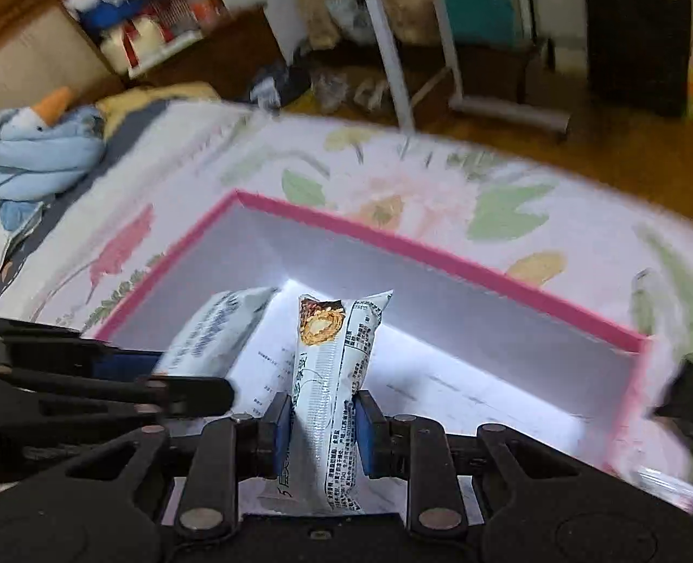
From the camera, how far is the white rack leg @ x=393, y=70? Around 841 mm.
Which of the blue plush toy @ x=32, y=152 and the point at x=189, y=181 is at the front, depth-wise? The point at x=189, y=181.
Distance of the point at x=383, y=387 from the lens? Around 277 mm.
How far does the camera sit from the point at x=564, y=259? Around 294 mm.
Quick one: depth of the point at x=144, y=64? Around 897 mm.
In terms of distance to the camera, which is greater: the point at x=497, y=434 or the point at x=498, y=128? The point at x=498, y=128.
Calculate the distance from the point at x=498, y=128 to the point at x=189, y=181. Around 927 mm.
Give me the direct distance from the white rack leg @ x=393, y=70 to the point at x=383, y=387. Around 798 mm.
